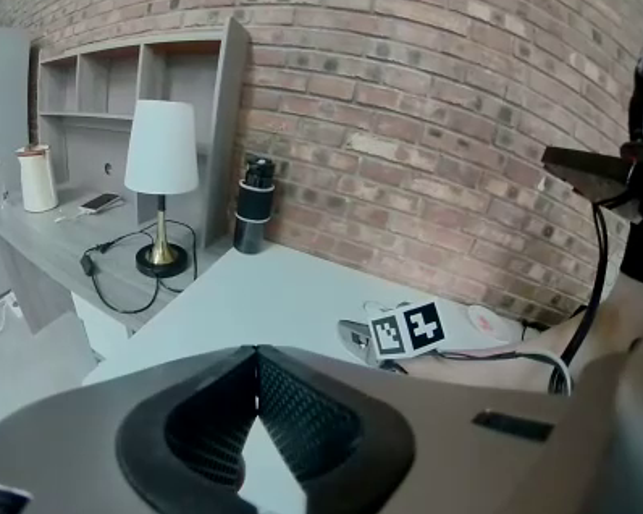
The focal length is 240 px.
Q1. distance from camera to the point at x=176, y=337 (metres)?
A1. Maybe 0.356 m.

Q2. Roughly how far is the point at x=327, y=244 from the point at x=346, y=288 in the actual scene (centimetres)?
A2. I'd say 14.7 cm.

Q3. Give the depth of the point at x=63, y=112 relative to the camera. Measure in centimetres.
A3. The point at x=63, y=112 sits about 44.7 cm away.

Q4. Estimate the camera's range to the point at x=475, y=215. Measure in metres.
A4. The point at x=475, y=215 sits about 0.630 m away.

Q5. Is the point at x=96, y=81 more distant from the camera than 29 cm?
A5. Yes.

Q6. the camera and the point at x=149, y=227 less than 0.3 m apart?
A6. No.

